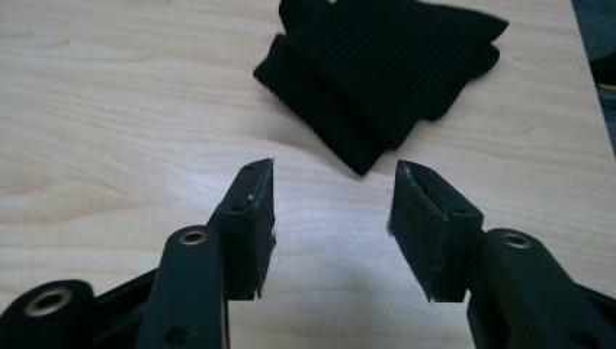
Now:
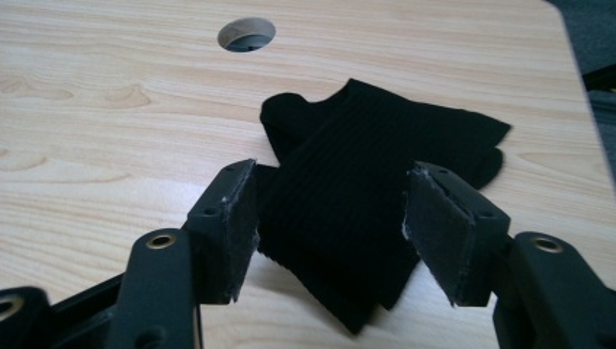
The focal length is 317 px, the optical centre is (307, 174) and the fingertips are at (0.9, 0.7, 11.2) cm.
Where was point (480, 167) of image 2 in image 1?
[475, 56]
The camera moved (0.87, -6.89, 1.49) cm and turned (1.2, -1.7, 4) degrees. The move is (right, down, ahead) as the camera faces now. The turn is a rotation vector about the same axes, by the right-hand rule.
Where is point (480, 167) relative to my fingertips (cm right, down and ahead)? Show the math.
Match in image 1: (475, 56)
Lens distortion: small
Without the rotation = (475, 56) rotated by (-1.2, 1.7, -4) degrees = (477, 50)
Parallax in y = 50 − 167 = -117 px
Pixels from centre = 50 − 174 = -124 px
Depth = (focal length × move down − pixels from centre × move ahead) ÷ parallax = (317 × (-6.89) − (-124) × 1.49) ÷ (-117) = (-2184.13 − (-184.76)) ÷ (-117) = -1999.37 ÷ (-117) = 17.1 cm
Right of the camera = (x − centre x) × depth ÷ focal length = (480 − 307) × 17.1 ÷ 317 = 9.3 cm
Down from the camera = (y − centre y) × depth ÷ focal length = (167 − 174) × 17.1 ÷ 317 = -0.4 cm
From the fingertips = (right, down, depth) − fingertips = (9.3, -0.4, 17.1) − (0.9, 0.7, 11.2) = (8.4, -1.1, 5.9) cm
If I closed now, would that point be between the fingertips? no
